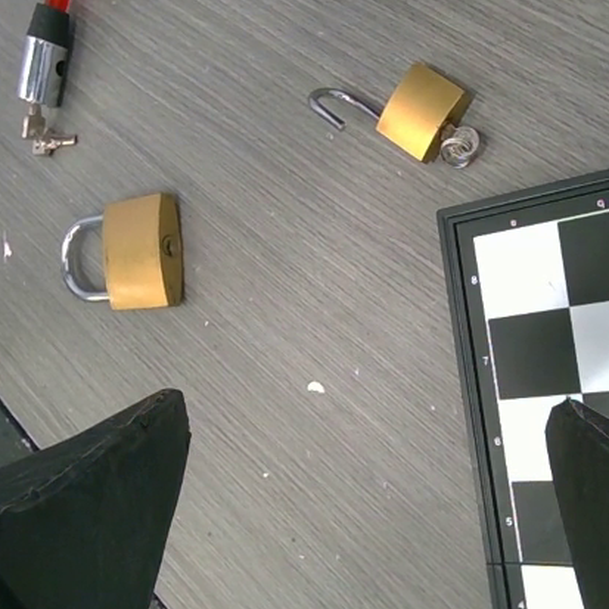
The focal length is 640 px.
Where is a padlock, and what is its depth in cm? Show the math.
Pixel: (139, 221)
Edges: (122, 201), (122, 308)
Size in pixels = 308 - 201 = 107 px
Physical size: about 6.5 cm
Distance from the camera = focal length * physical size / size in pixels = 640 * 6.5 / 107 = 38.9 cm
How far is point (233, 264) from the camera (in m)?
0.365
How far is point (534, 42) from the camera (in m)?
0.280
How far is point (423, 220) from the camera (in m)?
0.309
